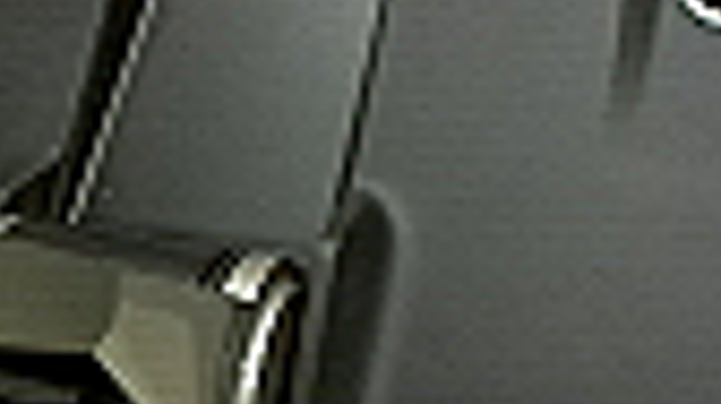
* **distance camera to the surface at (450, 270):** 41.2 centimeters
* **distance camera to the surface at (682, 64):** 43.0 centimeters
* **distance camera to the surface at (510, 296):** 40.8 centimeters
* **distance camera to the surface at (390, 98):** 44.5 centimeters
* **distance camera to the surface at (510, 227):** 41.6 centimeters
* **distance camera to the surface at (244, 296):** 34.7 centimeters
